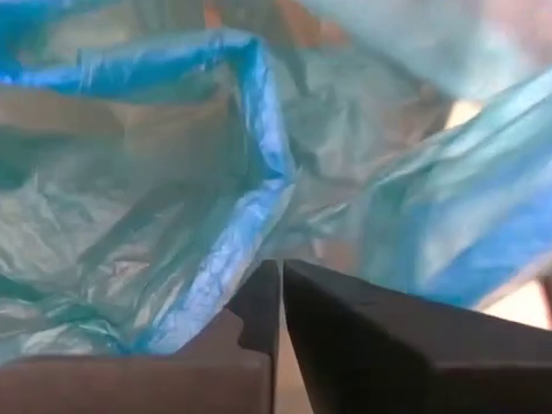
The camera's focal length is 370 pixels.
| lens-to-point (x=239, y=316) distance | 7.1 centimetres. |
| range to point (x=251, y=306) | 7.5 centimetres. |
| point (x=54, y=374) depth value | 3.5 centimetres. |
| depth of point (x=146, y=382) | 3.5 centimetres. |
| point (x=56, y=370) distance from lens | 3.5 centimetres. |
